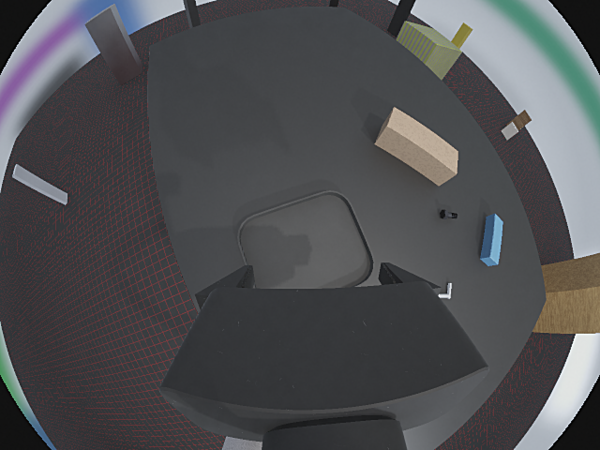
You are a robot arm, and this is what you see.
Operator: How far is the box at column 418, row 147 to the bolt at column 446, row 214? Roughly is fine. Answer in a sentence.
Robot: The distance is about 5 inches.
Operator: Along the viewing direction, how far away is the box at column 418, row 147? Roughly is fine. Tell me briefly.
Robot: Around 11 inches.
Operator: what depth is the hex key at column 447, row 292 at
Roughly is fine. Tell me briefly.
Robot: 11 inches.
Operator: Is the block at column 491, row 240 in front of the spot at pixel column 134, row 367, as seen from the camera? Return a boolean.
Robot: True
Operator: Are the camera and the bolt at column 446, row 214 separated by more than 20 inches? Return a boolean.
Robot: False
Operator: For this image, determine the depth of the spot at pixel column 382, row 72. Roughly is fine. Tell me briefly.
Robot: Estimated at 16 inches.
Operator: Please compute the straight-line distance between the hex key at column 447, row 292 and the tray at column 307, row 245. Roughly is fine. Tell me briefly.
Robot: Straight line: 10 inches.
Operator: I'd like the distance from the camera to the tray at column 307, row 245. Roughly is fine. Tell me briefly.
Robot: 11 inches, roughly.
